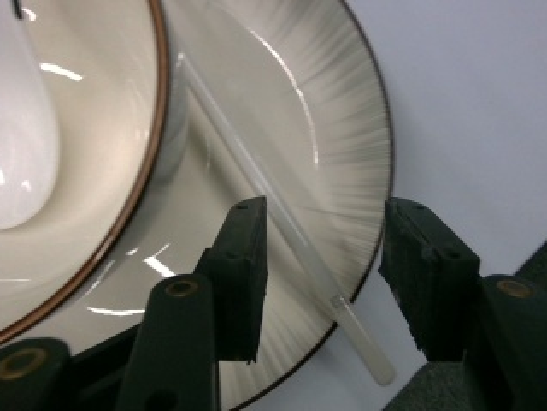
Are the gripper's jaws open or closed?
The gripper's jaws are open.

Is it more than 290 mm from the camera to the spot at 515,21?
No.

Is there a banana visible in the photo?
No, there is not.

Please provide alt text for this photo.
A dark robotic gripper is positioned over a pale stick resting on a plate beside a brown-rimmed bowl.

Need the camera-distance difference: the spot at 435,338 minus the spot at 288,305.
-65 mm.

